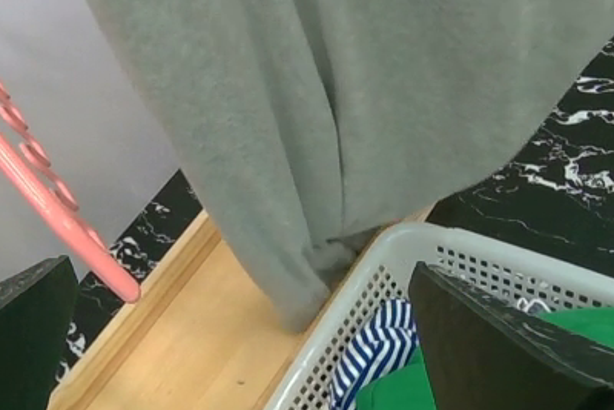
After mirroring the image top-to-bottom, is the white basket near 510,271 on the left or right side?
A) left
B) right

B

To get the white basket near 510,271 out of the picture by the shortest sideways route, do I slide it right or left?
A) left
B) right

B

